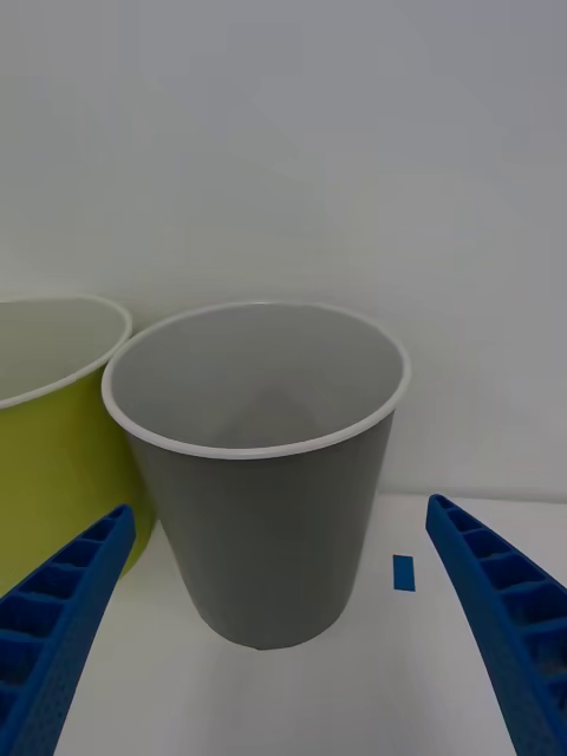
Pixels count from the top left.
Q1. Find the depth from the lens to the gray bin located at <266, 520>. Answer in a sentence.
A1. From where the picture was taken, the gray bin located at <266, 520> is about 0.275m away.

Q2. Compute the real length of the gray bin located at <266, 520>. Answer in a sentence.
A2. The length of the gray bin located at <266, 520> is about 0.262m.

